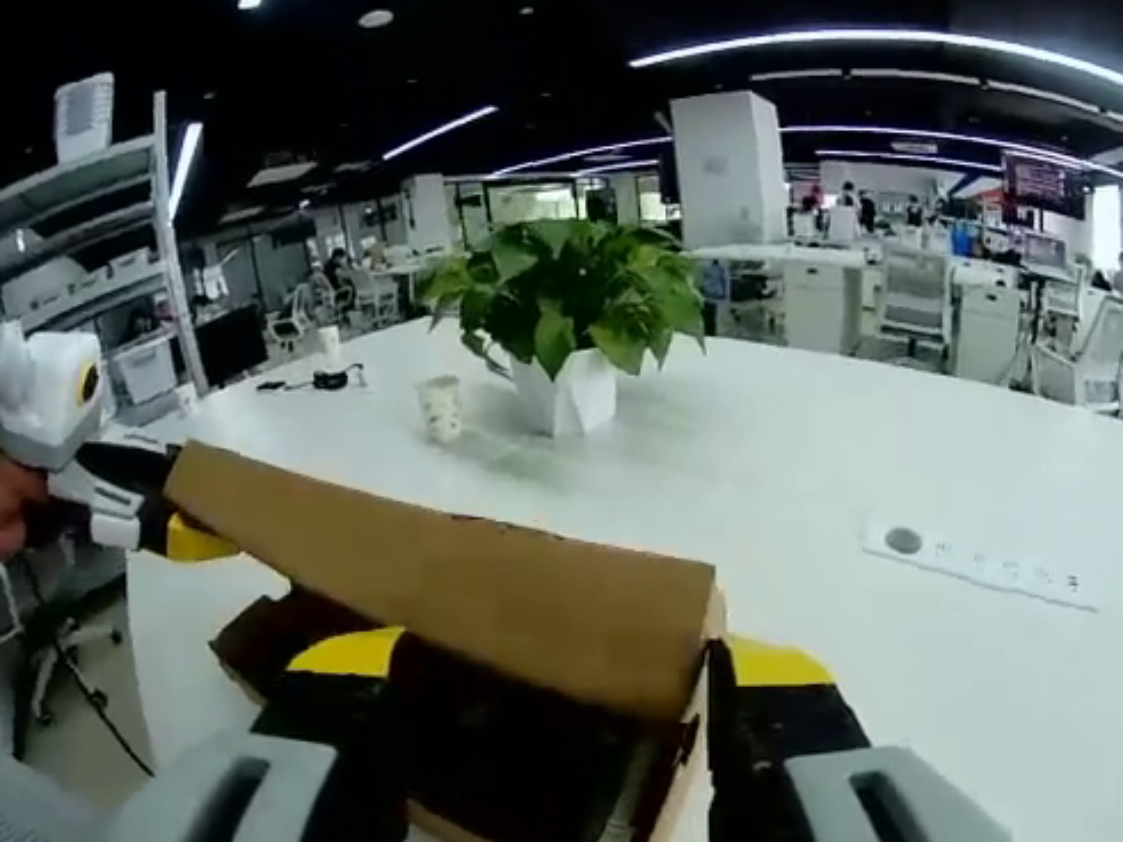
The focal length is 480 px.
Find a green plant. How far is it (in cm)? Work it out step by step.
Pixel: (550, 289)
Opposite edges: (426, 301), (698, 294)
Size in pixels = sqrt((698 - 426)**2 + (301 - 294)**2) = 272 px
Physical size ~ 35.3 cm
Depth = focal length * physical size / size in pixels = 480 * 35.3 / 272 = 62.3 cm
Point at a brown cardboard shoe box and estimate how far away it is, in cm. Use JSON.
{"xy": [328, 541], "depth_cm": 14.5}
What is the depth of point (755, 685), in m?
0.078
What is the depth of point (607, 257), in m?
0.574
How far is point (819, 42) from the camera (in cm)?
292.3
